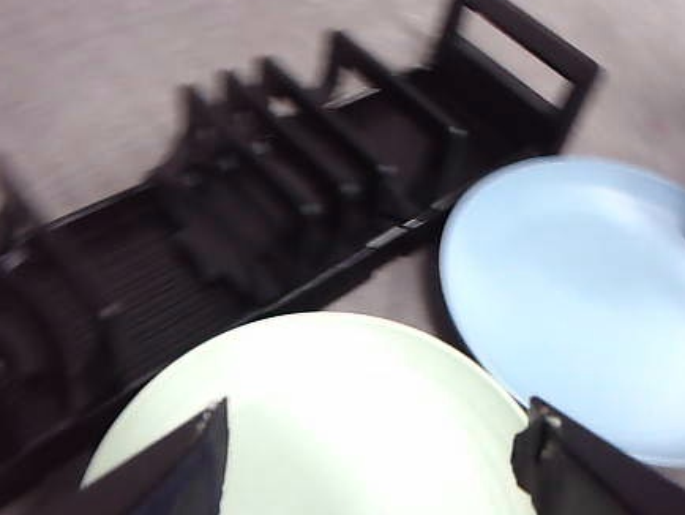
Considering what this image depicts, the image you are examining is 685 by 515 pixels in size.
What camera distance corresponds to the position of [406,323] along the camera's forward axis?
386 mm

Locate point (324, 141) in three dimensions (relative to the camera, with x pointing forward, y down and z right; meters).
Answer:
(0.367, -0.059, -0.009)

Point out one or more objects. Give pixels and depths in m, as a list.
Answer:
- blue plate [628, 307]: 0.406 m
- green plate [333, 506]: 0.316 m
- rack [191, 239]: 0.383 m

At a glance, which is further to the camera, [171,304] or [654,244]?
[654,244]

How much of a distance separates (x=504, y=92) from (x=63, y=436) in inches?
13.02

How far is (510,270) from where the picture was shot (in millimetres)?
414

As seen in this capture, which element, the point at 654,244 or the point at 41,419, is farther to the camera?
the point at 654,244

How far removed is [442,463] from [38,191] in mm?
271

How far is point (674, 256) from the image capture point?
0.435 metres

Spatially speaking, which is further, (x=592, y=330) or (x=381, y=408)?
(x=592, y=330)

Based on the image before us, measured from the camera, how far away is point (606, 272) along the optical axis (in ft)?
1.382

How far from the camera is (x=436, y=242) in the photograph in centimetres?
42.4

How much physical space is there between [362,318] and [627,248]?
18.9 centimetres

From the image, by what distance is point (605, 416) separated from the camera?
0.358 meters

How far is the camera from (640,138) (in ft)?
1.657

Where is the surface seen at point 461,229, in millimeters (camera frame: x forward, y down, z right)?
(404, -16, 68)

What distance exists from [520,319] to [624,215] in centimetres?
11.7

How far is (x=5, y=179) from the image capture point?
32.1 centimetres
